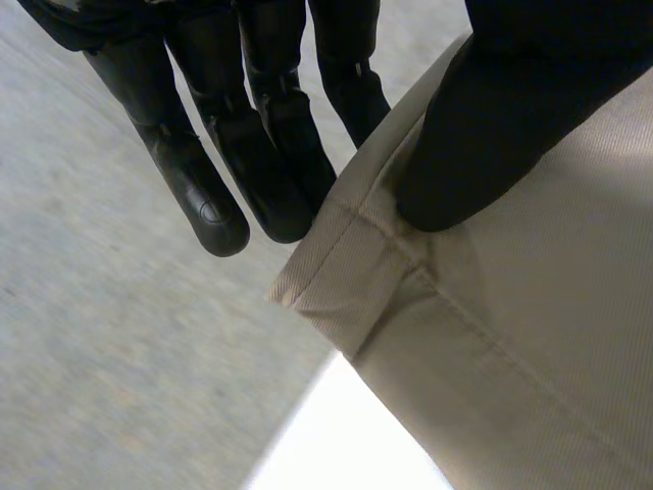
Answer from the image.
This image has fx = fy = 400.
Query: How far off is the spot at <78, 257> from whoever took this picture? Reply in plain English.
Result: Depth: 49.3 centimetres.
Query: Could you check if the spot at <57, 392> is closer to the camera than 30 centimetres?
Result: no
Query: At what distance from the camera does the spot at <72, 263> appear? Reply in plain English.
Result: Somewhere near 49.1 centimetres.
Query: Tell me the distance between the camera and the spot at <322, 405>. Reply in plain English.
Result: Maybe 47.4 centimetres.
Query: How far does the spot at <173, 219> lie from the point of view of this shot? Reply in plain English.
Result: The depth is 52.8 centimetres.
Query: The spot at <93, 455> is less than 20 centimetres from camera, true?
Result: no
